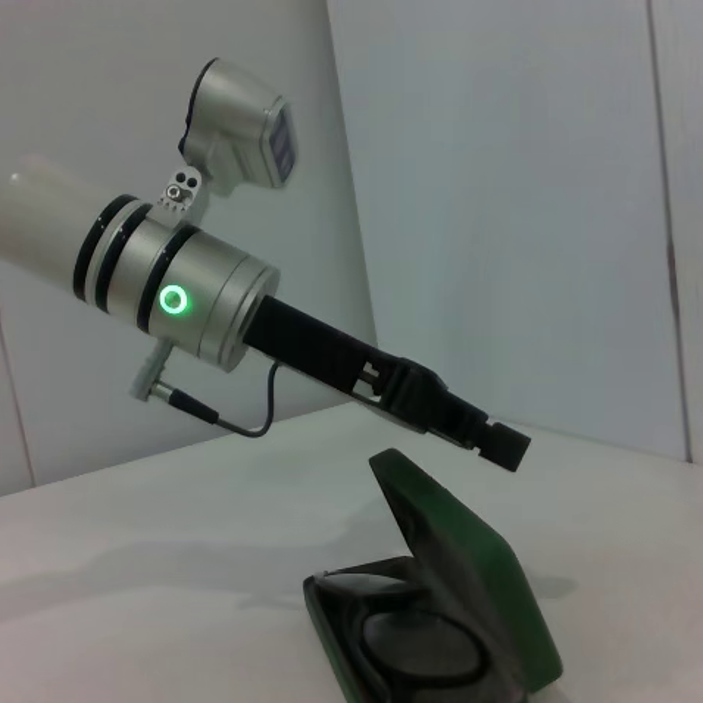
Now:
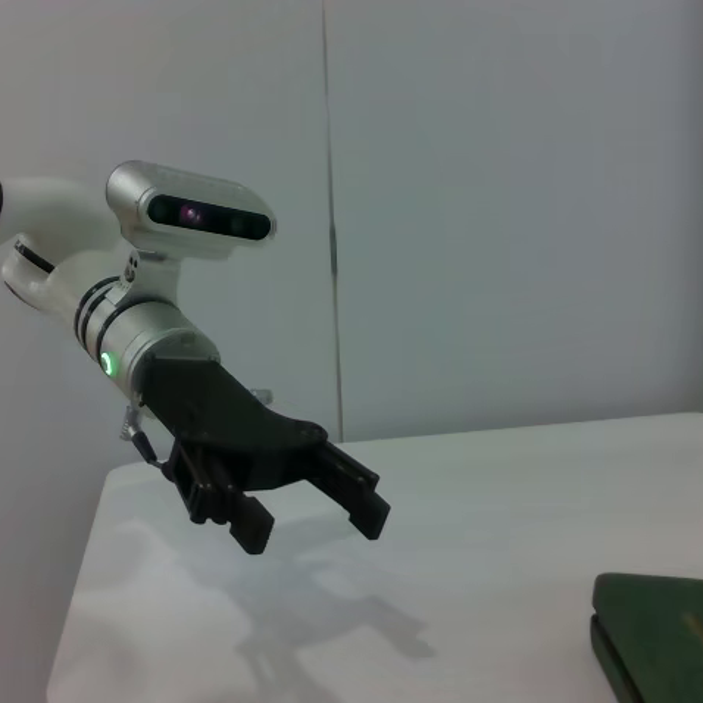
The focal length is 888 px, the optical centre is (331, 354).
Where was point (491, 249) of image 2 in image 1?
hidden
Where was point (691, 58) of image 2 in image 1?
[312, 74]
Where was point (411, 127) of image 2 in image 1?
[53, 157]
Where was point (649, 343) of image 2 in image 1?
hidden
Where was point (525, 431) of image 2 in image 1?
[224, 442]
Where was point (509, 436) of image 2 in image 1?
[209, 449]
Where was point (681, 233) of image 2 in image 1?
[333, 235]
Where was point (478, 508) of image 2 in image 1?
[180, 522]
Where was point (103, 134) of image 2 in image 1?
out of view
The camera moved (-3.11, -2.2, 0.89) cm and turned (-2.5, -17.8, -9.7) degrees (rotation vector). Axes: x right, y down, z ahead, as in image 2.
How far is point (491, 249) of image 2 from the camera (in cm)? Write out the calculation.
In image 1: hidden, so can't triangulate
Estimated depth ≈ 85.0 cm
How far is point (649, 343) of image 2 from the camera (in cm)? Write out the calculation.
In image 1: hidden, so can't triangulate
Estimated depth ≈ 91.0 cm
